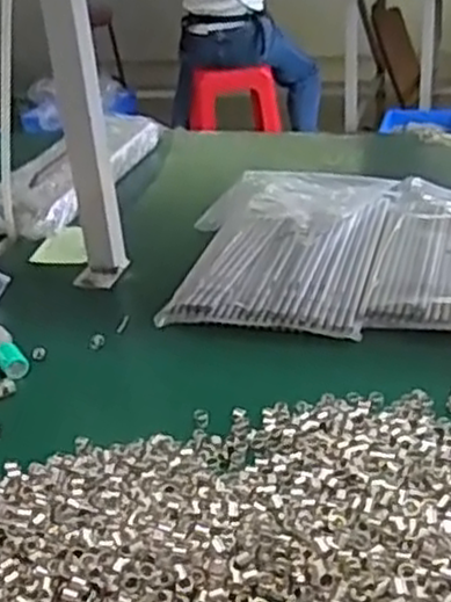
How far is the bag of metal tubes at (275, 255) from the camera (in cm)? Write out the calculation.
Edge pixels: (156, 325), (397, 182)
Actual size ≈ 28.9 cm
Size in the image = sqrt((397 - 156)^2 + (325 - 182)^2) = 280 px
Focal length ≈ 830 px
Depth = focal length * actual size / size in the image = 830 * 28.9 / 280 = 85.7 cm
